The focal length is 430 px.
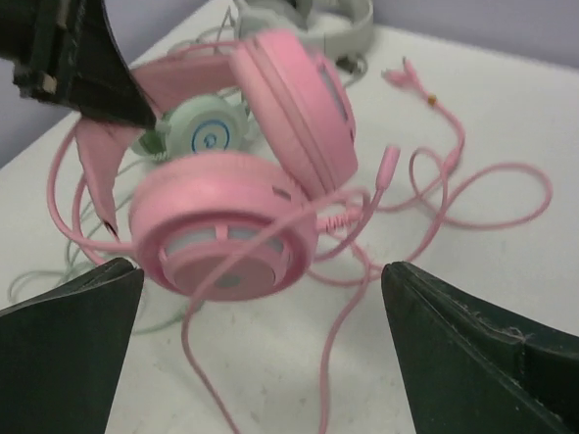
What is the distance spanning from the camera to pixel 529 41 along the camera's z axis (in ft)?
1.824

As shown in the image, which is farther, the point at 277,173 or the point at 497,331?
the point at 277,173

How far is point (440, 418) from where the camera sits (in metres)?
0.104

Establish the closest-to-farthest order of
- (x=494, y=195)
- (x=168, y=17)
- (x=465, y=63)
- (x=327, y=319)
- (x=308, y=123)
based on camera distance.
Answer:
(x=308, y=123) < (x=327, y=319) < (x=494, y=195) < (x=465, y=63) < (x=168, y=17)

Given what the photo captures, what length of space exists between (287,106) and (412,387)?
0.141m

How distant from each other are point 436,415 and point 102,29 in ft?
1.015

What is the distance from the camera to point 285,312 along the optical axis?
1.405 feet

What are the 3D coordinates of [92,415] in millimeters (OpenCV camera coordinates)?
(-51, 52, 107)

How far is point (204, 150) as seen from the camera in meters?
0.522

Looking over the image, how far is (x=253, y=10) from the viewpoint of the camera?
60.0cm

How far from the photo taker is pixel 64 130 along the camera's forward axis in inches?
27.49

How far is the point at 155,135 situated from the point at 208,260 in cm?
38.8

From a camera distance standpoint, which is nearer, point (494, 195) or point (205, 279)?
point (205, 279)

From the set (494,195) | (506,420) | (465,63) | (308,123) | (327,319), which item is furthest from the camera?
(465,63)

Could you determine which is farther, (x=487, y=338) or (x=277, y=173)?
(x=277, y=173)

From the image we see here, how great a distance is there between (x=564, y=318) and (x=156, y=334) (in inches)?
15.14

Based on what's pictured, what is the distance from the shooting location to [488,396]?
82mm

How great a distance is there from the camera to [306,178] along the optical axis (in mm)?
222

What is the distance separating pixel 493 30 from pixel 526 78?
85mm

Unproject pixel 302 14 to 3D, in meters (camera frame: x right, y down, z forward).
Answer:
(0.020, -0.328, 0.687)

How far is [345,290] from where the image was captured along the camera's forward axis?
429 mm

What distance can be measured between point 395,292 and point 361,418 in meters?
0.267

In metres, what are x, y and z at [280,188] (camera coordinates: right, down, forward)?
(-0.005, -0.014, 0.212)
